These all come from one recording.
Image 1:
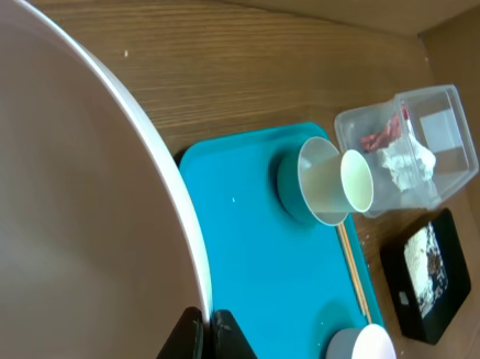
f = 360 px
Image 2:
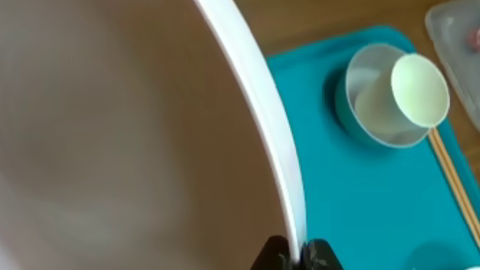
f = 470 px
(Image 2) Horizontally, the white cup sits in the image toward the right.
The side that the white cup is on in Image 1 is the right.
